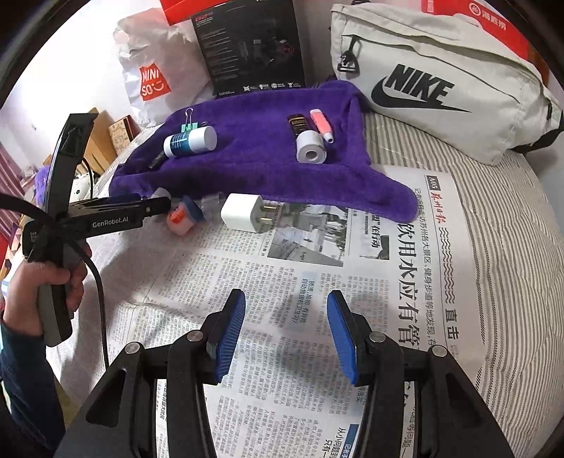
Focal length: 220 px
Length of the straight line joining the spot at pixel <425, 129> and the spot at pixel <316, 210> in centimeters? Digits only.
22.3

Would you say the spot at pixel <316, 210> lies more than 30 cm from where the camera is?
no

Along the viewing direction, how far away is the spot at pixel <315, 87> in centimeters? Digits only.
38.1

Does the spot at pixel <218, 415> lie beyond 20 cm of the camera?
no

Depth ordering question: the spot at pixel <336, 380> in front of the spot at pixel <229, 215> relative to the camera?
yes

